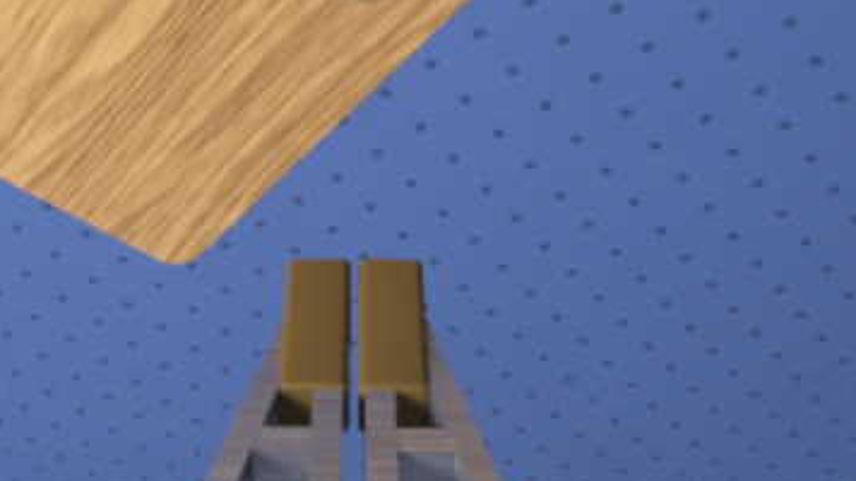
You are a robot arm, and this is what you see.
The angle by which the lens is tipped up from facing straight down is 46°.
